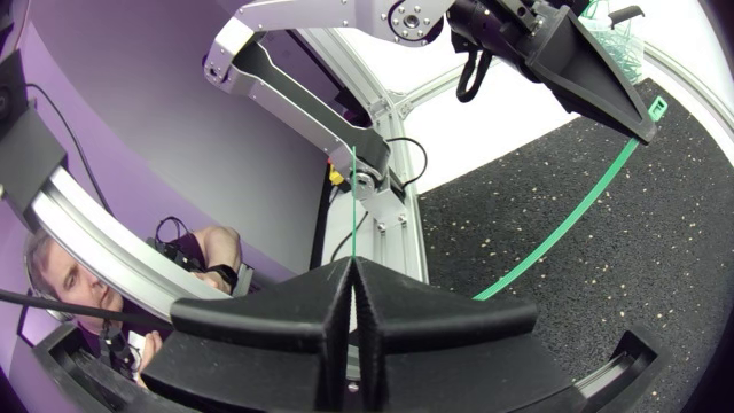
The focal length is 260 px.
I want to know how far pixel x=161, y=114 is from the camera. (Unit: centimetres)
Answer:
106.9 centimetres
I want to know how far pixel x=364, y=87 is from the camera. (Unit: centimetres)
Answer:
67.1 centimetres
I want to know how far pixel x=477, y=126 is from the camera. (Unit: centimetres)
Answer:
49.4 centimetres
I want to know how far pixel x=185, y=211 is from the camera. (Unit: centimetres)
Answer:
108.0 centimetres
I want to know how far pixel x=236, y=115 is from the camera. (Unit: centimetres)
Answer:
148.9 centimetres
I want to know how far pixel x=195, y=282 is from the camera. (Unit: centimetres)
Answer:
12.1 centimetres
